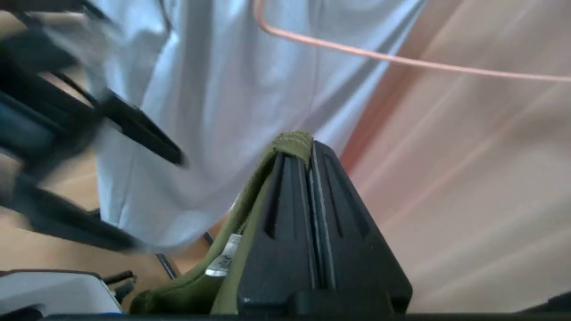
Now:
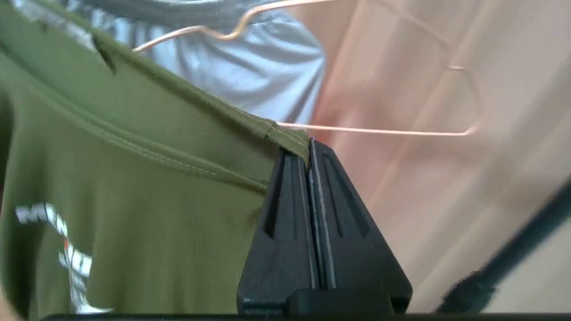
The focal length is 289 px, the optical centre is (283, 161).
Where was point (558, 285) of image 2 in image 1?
out of view
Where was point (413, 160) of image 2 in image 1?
[528, 142]
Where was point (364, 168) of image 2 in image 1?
[462, 137]
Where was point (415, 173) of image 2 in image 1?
[524, 157]
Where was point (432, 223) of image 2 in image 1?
[522, 215]
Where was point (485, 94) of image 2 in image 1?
out of view
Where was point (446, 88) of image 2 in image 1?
out of view
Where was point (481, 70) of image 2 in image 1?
out of view
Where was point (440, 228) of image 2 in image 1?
[530, 223]
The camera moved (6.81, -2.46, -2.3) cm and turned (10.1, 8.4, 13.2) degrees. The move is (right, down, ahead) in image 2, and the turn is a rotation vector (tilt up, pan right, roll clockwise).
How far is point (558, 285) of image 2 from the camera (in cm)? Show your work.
In image 1: out of view, so can't triangulate
Depth ~ 48.9 cm
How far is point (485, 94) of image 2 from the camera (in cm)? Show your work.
In image 1: out of view, so can't triangulate
Depth ~ 42.7 cm
